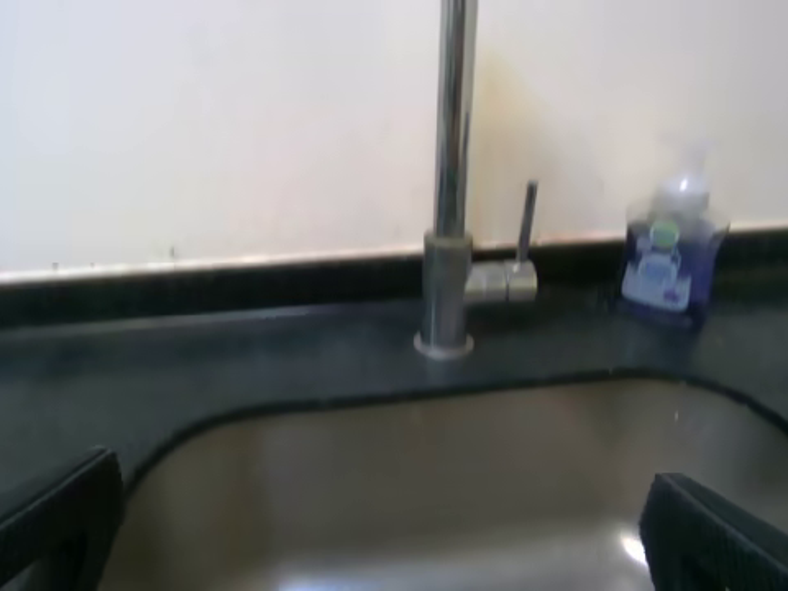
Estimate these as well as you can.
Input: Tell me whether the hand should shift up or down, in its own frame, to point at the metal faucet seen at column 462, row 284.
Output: The gripper should go down.
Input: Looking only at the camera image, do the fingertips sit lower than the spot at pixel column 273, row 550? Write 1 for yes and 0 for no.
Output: 0.
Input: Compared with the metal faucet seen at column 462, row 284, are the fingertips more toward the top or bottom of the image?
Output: The fingertips are nearer the bottom of the image than the metal faucet seen at column 462, row 284.
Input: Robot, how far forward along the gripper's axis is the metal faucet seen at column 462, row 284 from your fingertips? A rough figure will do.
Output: Close to 31 centimeters.
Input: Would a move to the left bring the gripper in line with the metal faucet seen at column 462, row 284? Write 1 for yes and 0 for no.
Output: 0
